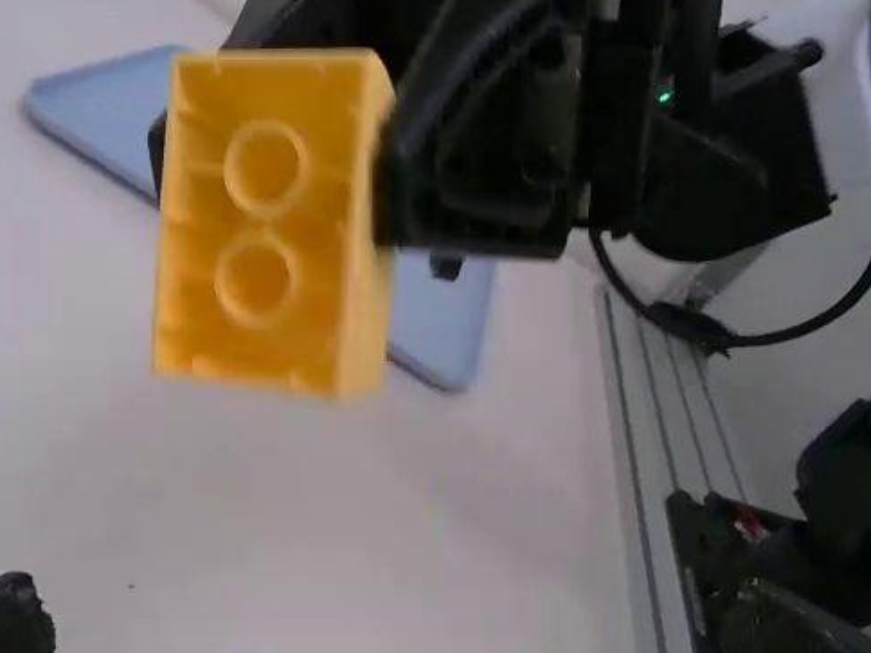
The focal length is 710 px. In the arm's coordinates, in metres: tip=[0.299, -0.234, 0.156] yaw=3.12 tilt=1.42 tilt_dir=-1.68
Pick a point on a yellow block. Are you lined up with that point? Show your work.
Yellow block: at (276, 281)
Going straight down, the gripper lands: below the image
Gap right in the image ≈ -0.029 m
Gap up in the image ≈ 0.032 m
Image right, in the arm's axes = (cos(yaw), sin(yaw)) = (cos(3.12), sin(3.12)) = (-1.000, 0.022)
Image up, in the arm's axes = (-sin(yaw), cos(yaw)) = (-0.022, -1.000)
Move = gap right * image right + gap up * image up = -0.029 * (-1.000, 0.022) + 0.032 * (-0.022, -1.000) = (0.028, -0.033) m
Target = tip + move = (0.299, -0.234) + (0.028, -0.033) = (0.327, -0.267) m
Length of the move = sqrt(0.028^2 + (-0.033)^2) = 0.043 m
Lined up (within 0.02 m)? 0.043 >= 0.02, so no
